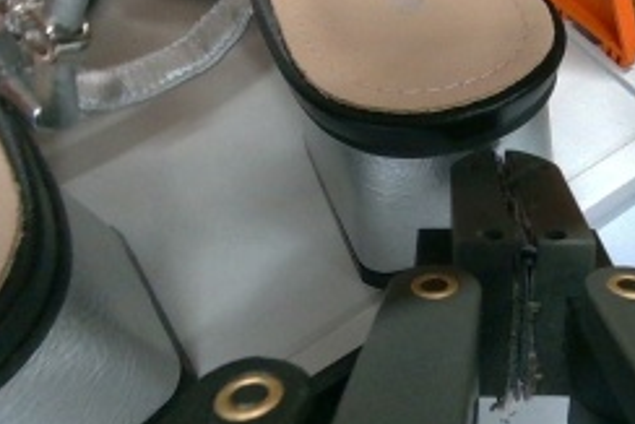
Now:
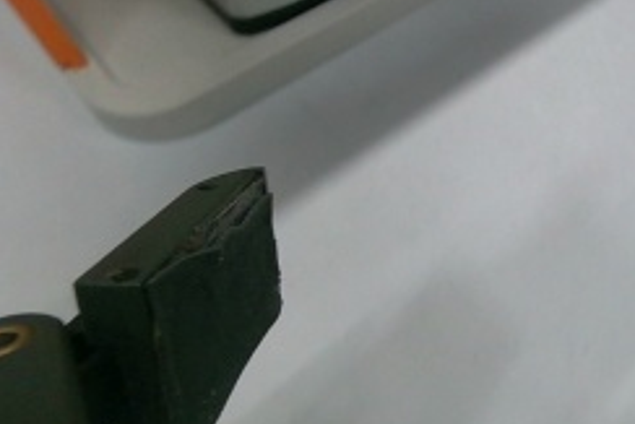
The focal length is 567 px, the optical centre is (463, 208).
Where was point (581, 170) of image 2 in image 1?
out of view
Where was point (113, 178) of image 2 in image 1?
out of view
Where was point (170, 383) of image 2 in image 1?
on the gripper
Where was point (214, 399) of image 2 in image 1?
on the gripper
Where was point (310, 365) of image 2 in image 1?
out of view
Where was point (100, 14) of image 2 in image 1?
out of view
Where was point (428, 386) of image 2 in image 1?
out of view
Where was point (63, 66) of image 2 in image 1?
out of view
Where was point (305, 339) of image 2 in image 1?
out of view
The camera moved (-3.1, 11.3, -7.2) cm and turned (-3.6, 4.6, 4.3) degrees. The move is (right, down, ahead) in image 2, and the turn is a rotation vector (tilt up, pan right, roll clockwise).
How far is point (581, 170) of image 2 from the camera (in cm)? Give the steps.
Match in image 1: out of view, so can't triangulate
Estimated depth ≈ 16.5 cm
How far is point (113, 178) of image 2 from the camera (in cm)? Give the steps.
Match in image 1: out of view, so can't triangulate
Estimated depth ≈ 15.3 cm
